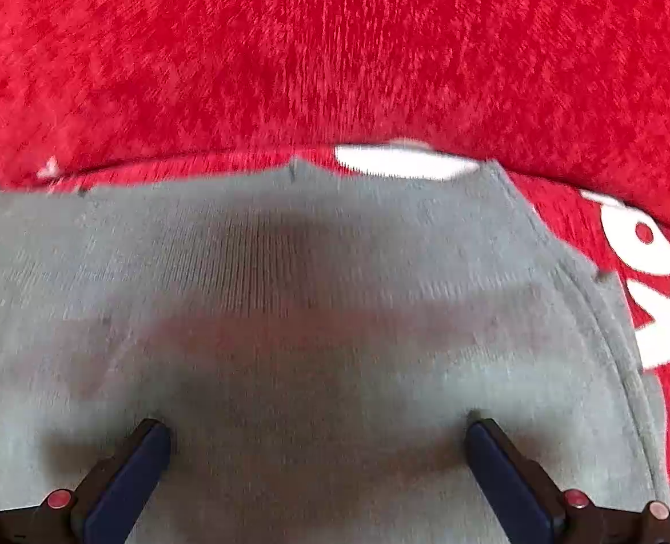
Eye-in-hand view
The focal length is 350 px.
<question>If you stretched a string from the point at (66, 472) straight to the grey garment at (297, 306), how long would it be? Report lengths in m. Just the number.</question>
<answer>0.12</answer>
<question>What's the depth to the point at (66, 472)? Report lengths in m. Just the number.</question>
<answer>0.09</answer>
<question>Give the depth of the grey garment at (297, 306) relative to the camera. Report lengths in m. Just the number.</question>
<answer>0.14</answer>
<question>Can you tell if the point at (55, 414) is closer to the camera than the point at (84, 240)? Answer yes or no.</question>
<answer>yes</answer>
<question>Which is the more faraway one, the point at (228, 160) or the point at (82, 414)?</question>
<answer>point at (228, 160)</answer>
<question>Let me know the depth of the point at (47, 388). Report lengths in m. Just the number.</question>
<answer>0.11</answer>
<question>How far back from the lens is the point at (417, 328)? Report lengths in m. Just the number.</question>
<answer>0.14</answer>
